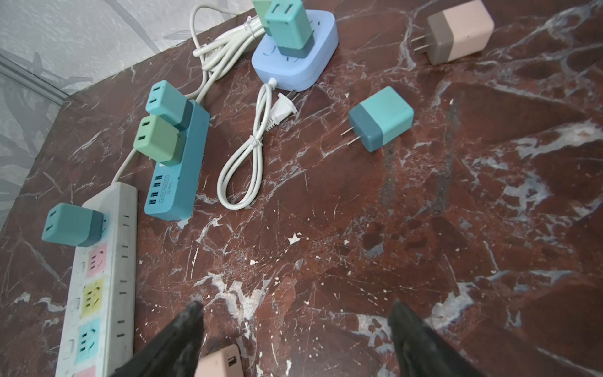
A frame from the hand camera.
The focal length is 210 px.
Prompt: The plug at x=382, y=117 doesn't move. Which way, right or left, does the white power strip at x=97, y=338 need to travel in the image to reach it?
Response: right

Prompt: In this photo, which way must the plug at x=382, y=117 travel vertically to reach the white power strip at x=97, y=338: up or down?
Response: down

